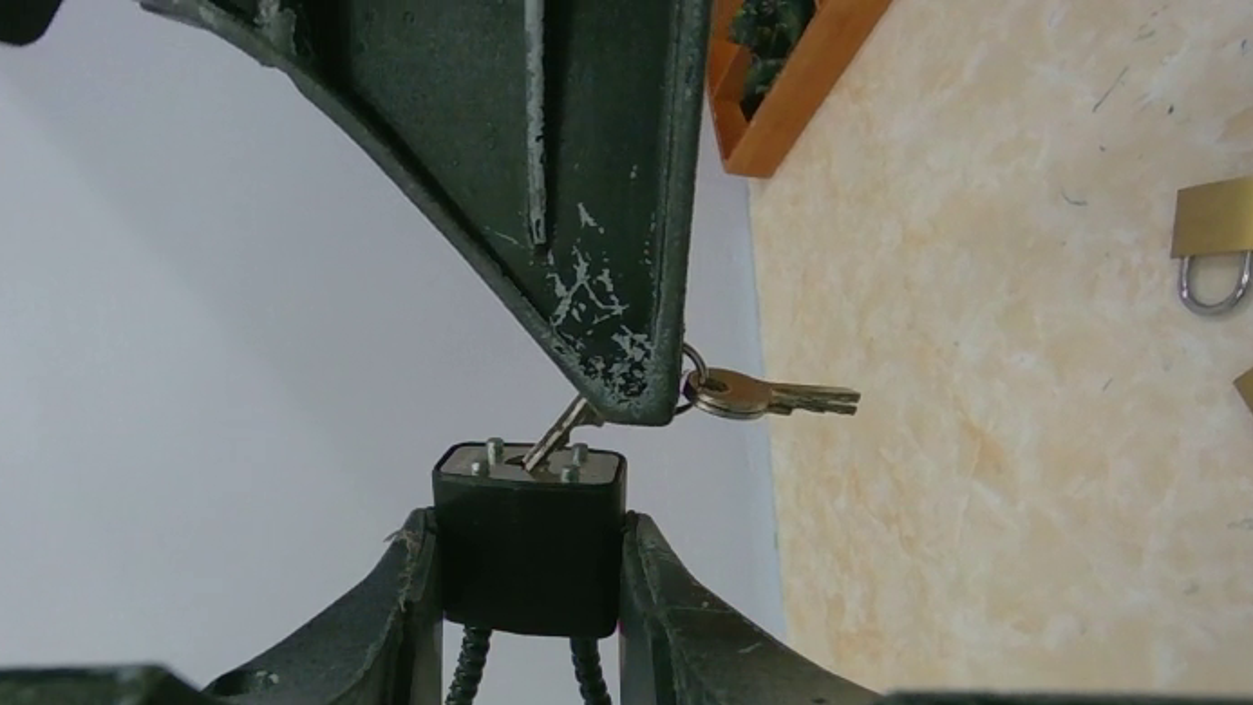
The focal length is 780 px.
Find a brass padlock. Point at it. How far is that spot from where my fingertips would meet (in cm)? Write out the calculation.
Where the fingertips would meet: pixel (539, 535), depth ≈ 14.9 cm
Brass padlock: pixel (1226, 212), depth ≈ 33.3 cm
Forward = object depth - fingertip depth = 33.3 - 14.9 = 18.4 cm
Right of the fingertips ≈ 29.7 cm
Down from the fingertips ≈ -11.5 cm
Straight-line distance = √(forward² + right² + down²) = √(18.4² + 29.7² + (-11.5)²) = 36.8 cm
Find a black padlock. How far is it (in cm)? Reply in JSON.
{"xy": [528, 525], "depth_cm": 13.2}
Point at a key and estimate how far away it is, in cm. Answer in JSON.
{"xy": [736, 396], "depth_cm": 13.5}
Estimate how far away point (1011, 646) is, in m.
0.452
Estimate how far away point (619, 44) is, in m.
0.113
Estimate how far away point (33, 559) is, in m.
0.617
